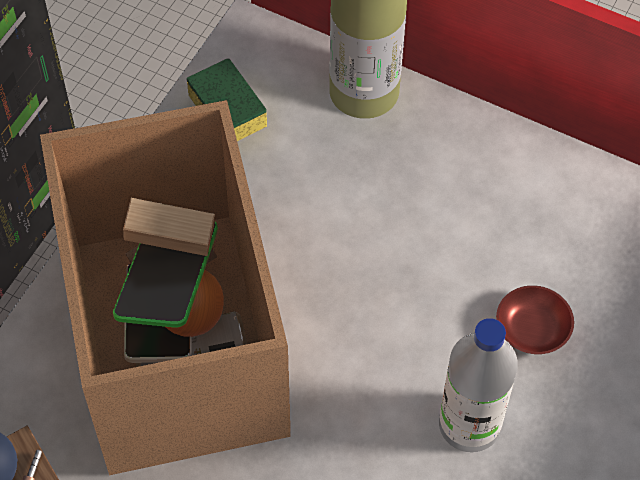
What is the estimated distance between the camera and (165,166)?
5.412 feet

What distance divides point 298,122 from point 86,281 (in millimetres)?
333

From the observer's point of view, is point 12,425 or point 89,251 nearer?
point 12,425

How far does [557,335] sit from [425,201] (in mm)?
232

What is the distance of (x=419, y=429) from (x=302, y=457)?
132 millimetres

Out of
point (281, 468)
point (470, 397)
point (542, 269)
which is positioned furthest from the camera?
point (542, 269)

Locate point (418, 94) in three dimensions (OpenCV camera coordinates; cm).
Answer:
(12.3, -18.2, 186.7)

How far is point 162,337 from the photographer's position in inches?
63.25

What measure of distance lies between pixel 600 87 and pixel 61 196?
68.2 cm

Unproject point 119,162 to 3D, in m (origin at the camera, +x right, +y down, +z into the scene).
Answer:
(-0.218, -0.084, 1.623)

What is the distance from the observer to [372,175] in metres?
1.804

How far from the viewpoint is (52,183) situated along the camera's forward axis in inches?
60.40

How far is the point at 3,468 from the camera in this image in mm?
1421

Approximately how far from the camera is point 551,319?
169.9 cm

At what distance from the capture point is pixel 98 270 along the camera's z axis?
5.680 ft

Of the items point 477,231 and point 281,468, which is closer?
point 281,468

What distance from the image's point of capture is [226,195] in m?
1.728
